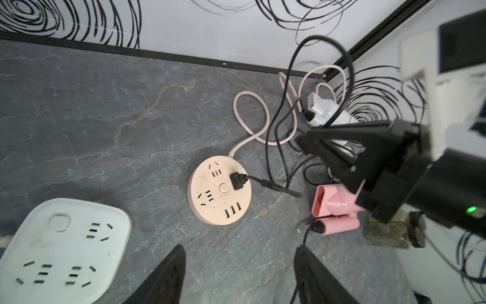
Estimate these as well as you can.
(1) A tool is carried from the round beige socket hub straight over to the pink blow dryer. Does it head left or right in the picture?
Solution: right
(2) If a tool sweeps the pink blow dryer rightward in the camera image, does the pink blow dryer get closer to the round beige socket hub?
Solution: no
